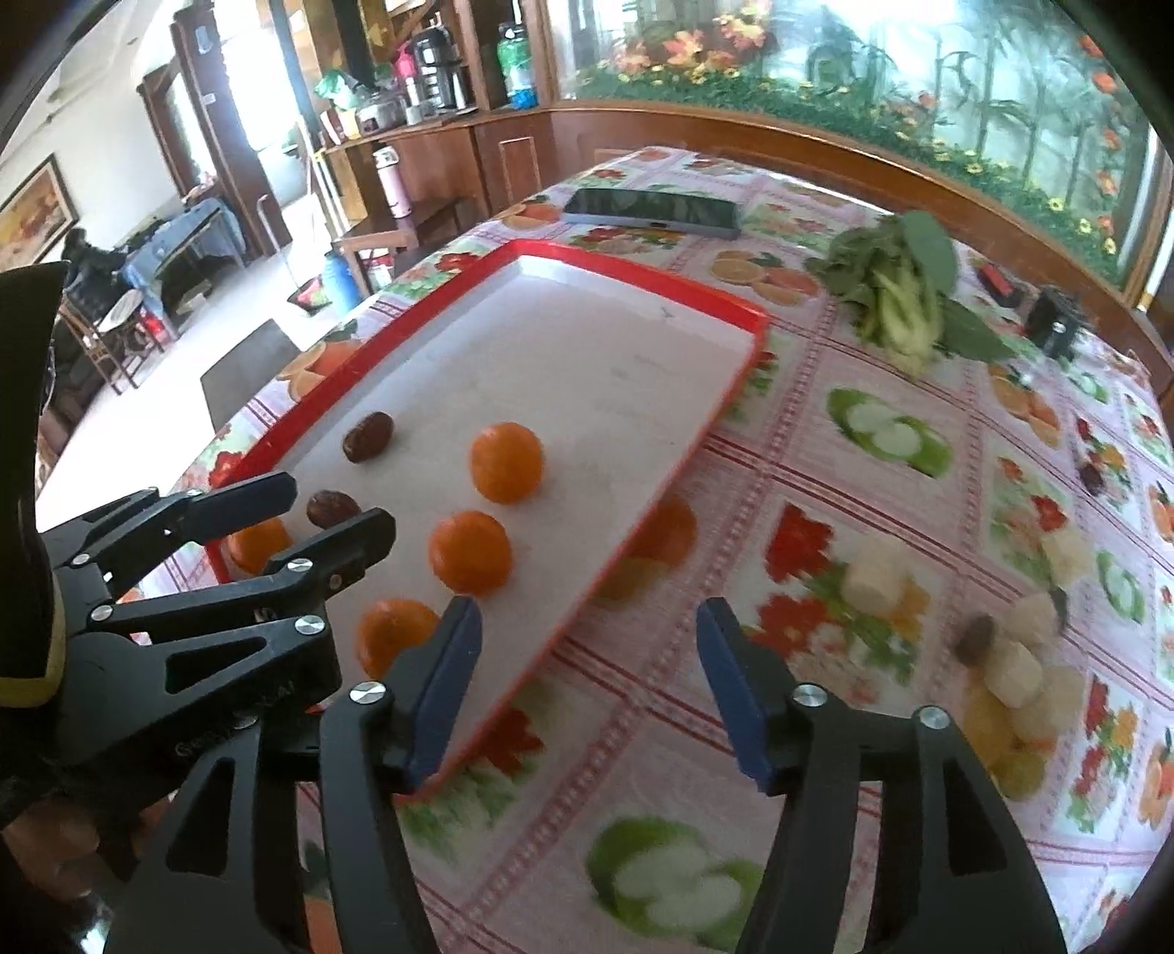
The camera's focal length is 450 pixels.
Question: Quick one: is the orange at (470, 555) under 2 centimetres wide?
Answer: No

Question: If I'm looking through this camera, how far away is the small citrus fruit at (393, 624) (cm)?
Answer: 14.6 centimetres

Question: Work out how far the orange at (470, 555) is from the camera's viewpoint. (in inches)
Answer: 6.6 inches

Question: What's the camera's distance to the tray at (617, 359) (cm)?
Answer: 25.2 centimetres

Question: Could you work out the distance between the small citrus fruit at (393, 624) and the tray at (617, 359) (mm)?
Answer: 185 millimetres

